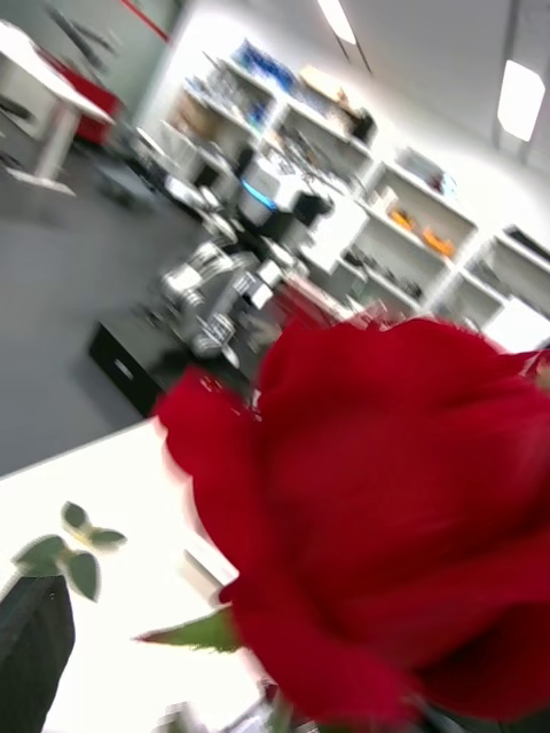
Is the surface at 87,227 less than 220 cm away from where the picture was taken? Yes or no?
No.
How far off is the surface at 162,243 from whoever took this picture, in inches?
Somewhere near 178.5 in.
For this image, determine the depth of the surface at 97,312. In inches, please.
About 105.8 in.
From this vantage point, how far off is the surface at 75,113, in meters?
I'd estimate 3.721 m.
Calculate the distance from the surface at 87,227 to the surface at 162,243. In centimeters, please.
I'd say 92.1 cm.
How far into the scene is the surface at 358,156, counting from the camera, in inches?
Roughly 209.7 in from the viewpoint.
